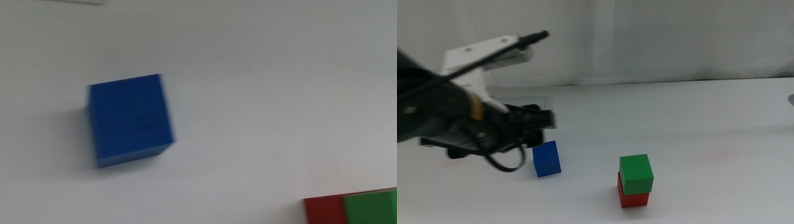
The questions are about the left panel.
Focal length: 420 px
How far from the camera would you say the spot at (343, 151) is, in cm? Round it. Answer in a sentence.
Measured from the camera, the spot at (343, 151) is 32 centimeters away.

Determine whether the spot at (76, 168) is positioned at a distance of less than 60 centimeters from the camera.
yes

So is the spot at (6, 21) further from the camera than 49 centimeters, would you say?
no

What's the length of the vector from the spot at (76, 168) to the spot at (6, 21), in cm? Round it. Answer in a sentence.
The distance from the spot at (76, 168) to the spot at (6, 21) is 12 centimeters.

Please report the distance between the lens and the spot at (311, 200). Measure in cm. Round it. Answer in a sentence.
The camera sees the spot at (311, 200) at a depth of 30 centimeters.

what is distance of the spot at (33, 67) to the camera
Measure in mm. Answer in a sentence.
The camera is separated from the spot at (33, 67) by 299 millimeters.

